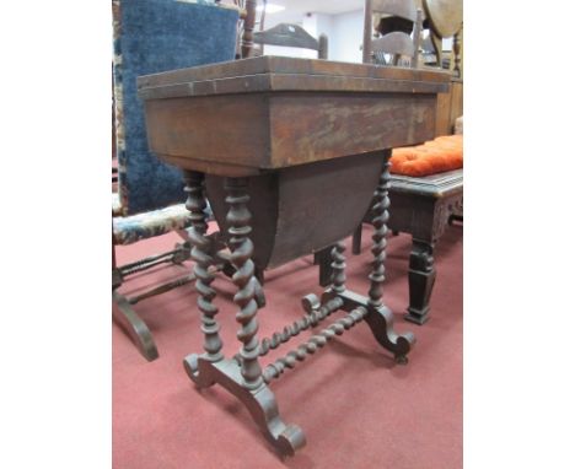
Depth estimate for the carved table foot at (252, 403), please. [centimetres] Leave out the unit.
126.6

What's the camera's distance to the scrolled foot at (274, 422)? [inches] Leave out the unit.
49.1

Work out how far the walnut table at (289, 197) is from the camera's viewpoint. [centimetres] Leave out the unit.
115.1

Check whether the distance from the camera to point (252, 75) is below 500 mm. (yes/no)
no

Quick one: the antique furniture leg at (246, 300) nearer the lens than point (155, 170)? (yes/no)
yes

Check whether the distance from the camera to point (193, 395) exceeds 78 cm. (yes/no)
yes

